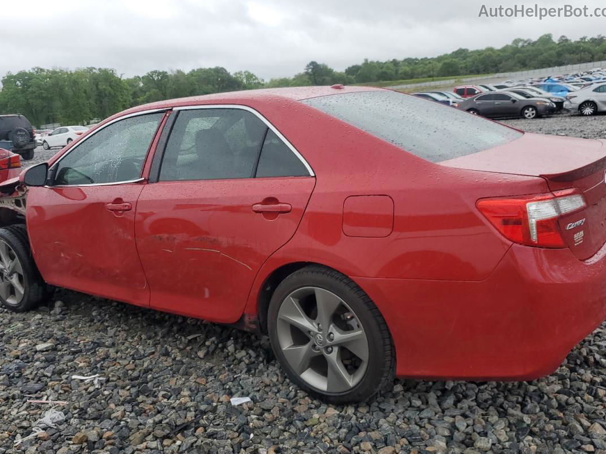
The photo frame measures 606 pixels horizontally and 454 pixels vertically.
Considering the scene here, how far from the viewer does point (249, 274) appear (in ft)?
9.46

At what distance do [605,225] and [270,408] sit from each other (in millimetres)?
1869

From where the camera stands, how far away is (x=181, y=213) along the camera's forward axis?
3.11 meters

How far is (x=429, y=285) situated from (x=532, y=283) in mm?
399

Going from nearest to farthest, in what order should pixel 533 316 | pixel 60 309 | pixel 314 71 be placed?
pixel 533 316, pixel 60 309, pixel 314 71

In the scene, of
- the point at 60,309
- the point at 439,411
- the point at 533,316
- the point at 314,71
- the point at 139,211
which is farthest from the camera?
the point at 314,71

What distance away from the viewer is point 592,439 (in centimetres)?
240

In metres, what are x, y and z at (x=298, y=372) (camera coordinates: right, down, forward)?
(-0.03, 0.76, 2.88)

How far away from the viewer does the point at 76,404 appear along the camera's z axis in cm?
303

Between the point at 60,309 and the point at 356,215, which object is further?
the point at 60,309

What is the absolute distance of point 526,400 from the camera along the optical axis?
2715mm

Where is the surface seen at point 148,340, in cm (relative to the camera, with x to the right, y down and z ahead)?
(-105, 78, 378)

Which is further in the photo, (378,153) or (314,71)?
(314,71)

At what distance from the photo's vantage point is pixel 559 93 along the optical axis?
32350 mm

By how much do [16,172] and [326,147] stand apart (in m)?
5.95

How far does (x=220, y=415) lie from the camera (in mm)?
2821

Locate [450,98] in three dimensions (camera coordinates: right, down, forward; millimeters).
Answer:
(8595, -7466, 32639)

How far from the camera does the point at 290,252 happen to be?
268 centimetres

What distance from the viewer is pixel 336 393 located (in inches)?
108

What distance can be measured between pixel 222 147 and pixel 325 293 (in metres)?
1.07

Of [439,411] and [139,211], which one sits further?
[139,211]

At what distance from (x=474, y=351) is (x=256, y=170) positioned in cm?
138

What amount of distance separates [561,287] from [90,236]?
2.85 m
